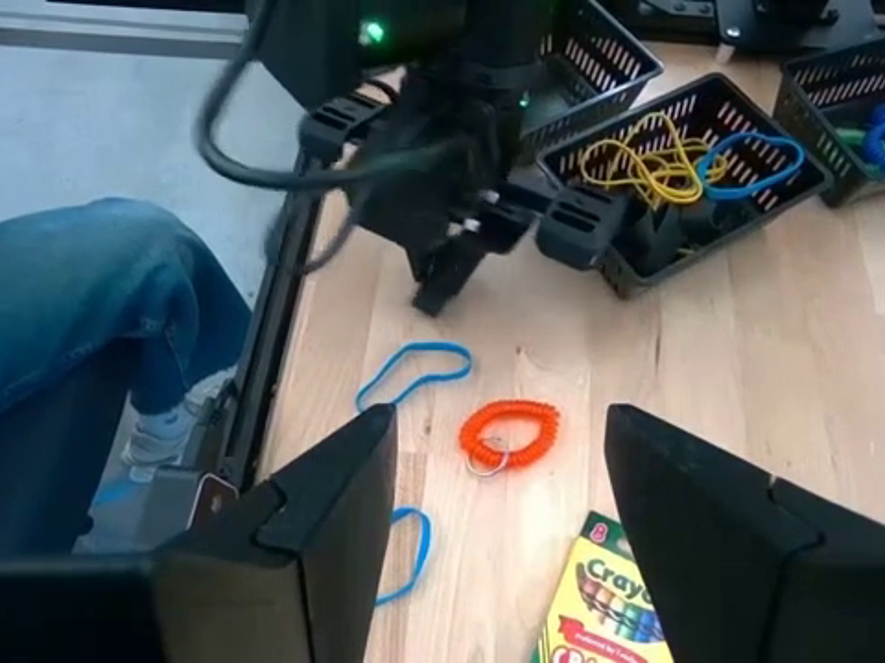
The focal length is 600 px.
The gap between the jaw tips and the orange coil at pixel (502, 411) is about 25.2 centimeters.
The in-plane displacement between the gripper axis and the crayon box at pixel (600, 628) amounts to 6.3 centimeters right and 19.2 centimeters down.
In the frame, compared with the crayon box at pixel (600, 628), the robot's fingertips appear higher.
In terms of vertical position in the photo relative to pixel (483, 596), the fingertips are further up.
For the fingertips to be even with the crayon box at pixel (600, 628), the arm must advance 13.3 centimeters.
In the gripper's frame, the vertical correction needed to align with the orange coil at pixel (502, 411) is 11.7 centimeters down.
